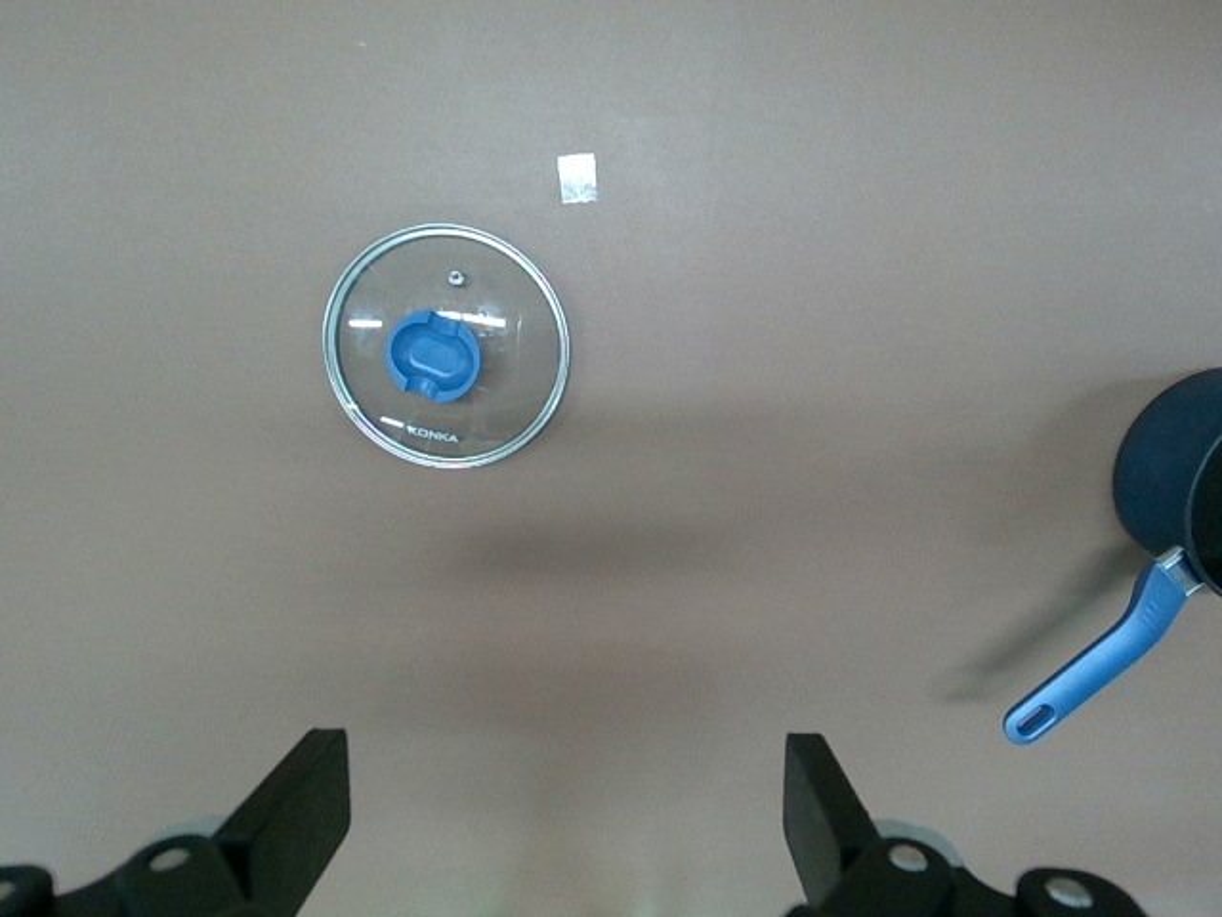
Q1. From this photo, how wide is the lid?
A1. Approx. 17.1 centimeters.

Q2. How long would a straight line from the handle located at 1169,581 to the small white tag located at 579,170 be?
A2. Approx. 50.3 centimeters.

